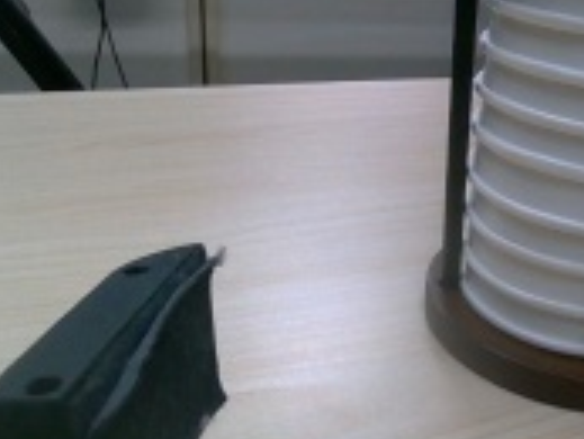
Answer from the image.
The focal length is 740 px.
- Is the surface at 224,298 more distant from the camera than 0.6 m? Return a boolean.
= False
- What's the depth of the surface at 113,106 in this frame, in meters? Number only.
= 0.469
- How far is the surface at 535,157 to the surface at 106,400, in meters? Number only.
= 0.151
